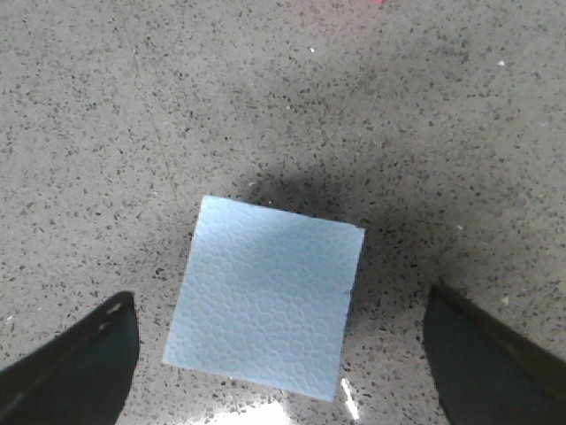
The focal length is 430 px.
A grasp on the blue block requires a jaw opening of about 0.058 m.
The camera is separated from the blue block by 0.150 m.
